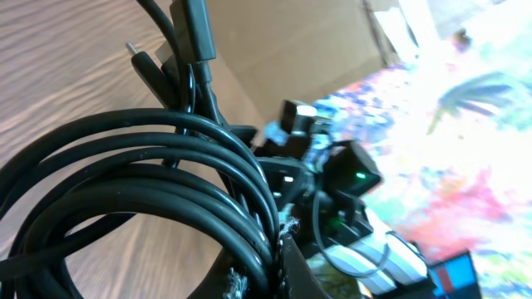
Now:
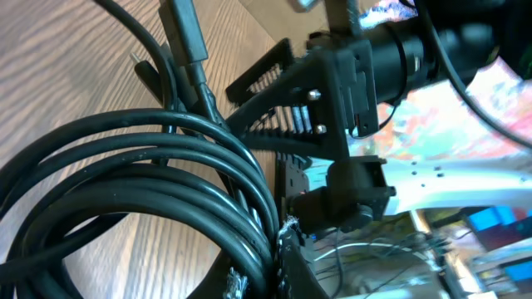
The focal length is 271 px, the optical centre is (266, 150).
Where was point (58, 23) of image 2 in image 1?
[110, 70]
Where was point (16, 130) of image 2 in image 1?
hidden
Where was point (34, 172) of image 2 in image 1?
on the gripper
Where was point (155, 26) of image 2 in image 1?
hidden
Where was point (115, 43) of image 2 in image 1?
[143, 90]
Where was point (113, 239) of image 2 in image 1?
[127, 235]
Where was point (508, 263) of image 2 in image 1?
out of view
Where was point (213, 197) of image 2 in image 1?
on the gripper
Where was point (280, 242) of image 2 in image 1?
on the gripper
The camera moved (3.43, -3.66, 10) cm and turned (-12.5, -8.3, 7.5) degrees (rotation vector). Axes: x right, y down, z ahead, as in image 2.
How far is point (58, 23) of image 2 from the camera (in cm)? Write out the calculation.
Same point in image 1: (110, 70)
Lens distortion: small
Corrected for the turn = (110, 70) rotated by (12.5, 8.3, -7.5) degrees = (136, 29)
Disparity in x = 136 − 58 = 78 px
Pixels from centre = 136 − 266 = -130 px
Depth = (focal length × move right − pixels from centre × move ahead) ÷ disparity = (271 × 3.43 − (-130) × 10) ÷ 78 = (929.53 − (-1300)) ÷ 78 = 2229.53 ÷ 78 = 28.6 cm
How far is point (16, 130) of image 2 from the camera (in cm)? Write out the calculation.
Same point in image 1: hidden, so can't triangulate
Depth by eye ≈ 21.8 cm
